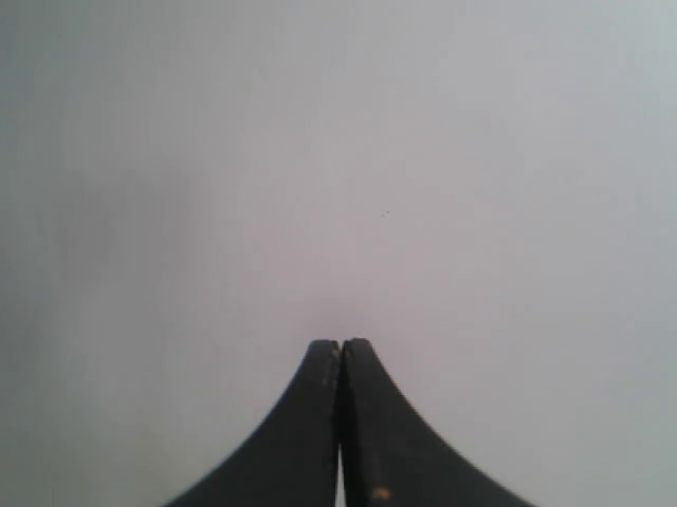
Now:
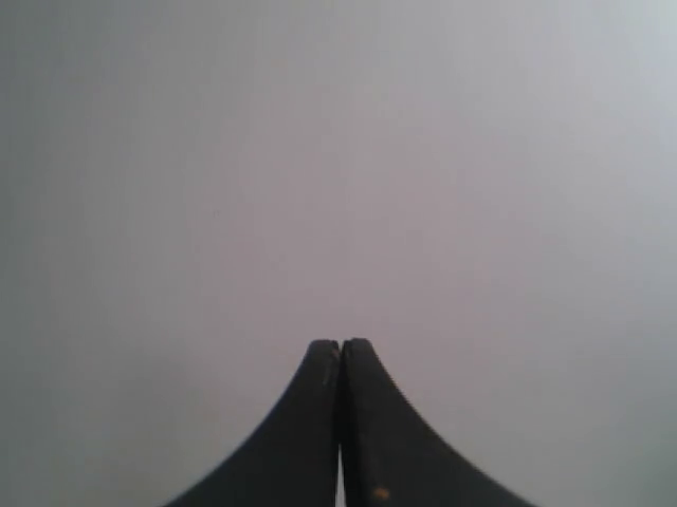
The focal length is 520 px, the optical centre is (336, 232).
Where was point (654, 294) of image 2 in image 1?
out of view
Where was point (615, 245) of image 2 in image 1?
out of view
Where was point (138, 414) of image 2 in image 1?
hidden
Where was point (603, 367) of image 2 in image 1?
out of view
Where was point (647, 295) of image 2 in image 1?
out of view
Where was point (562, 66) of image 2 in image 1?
out of view
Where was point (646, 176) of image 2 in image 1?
out of view
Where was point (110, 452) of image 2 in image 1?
hidden
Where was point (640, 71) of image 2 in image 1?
out of view
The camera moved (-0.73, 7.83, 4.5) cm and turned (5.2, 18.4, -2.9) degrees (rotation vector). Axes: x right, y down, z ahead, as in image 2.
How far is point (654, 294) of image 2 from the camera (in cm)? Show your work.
Same point in image 1: out of view, so can't triangulate
Depth by eye ≈ 65.6 cm
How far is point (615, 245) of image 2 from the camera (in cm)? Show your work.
Same point in image 1: out of view, so can't triangulate
Depth by eye ≈ 65.8 cm
